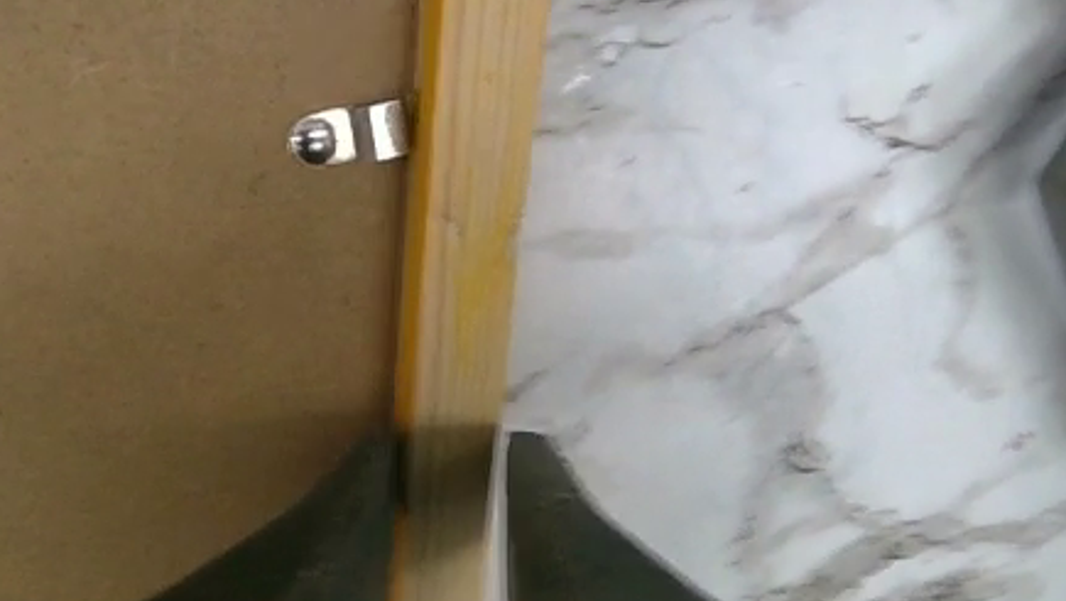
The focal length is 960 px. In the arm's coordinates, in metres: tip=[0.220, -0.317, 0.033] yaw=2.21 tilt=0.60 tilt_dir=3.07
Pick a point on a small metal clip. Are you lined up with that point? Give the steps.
Small metal clip: pixel (371, 128)
Going straight down, the gripper lands at: (443, 437)
Gap right in the image ~ -0.009 m
Gap up in the image ~ 0.052 m
Image right, in the arm's axes = (cos(yaw), sin(yaw)) = (cos(2.21), sin(2.21)) = (-0.597, 0.803)
Image up, in the arm's axes = (-sin(yaw), cos(yaw)) = (-0.803, -0.597)
Move = gap right * image right + gap up * image up = -0.009 * (-0.597, 0.803) + 0.052 * (-0.803, -0.597) = (-0.036, -0.038) m
New position = tip + move = (0.220, -0.317) + (-0.036, -0.038) = (0.184, -0.355) m
Length of the move = sqrt((-0.036)**2 + (-0.038)**2) = 0.052 m
Lined up (within 0.02 m)? 0.052 >= 0.02, so no
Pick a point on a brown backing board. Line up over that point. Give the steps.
Brown backing board: pixel (47, 329)
Going straight down, the gripper lands at: (443, 437)
Gap right in the image ~ -0.054 m
Gap up in the image ~ 0.029 m
Image right, in the arm's axes = (cos(yaw), sin(yaw)) = (cos(2.21), sin(2.21)) = (-0.597, 0.803)
Image up, in the arm's axes = (-sin(yaw), cos(yaw)) = (-0.803, -0.597)
Move = gap right * image right + gap up * image up = -0.054 * (-0.597, 0.803) + 0.029 * (-0.803, -0.597) = (0.009, -0.061) m
New position = tip + move = (0.220, -0.317) + (0.009, -0.061) = (0.229, -0.378) m
Length of the move = sqrt(0.009**2 + (-0.061)**2) = 0.062 m
Lined up before moving (within 0.02 m)? 0.062 >= 0.02, so no
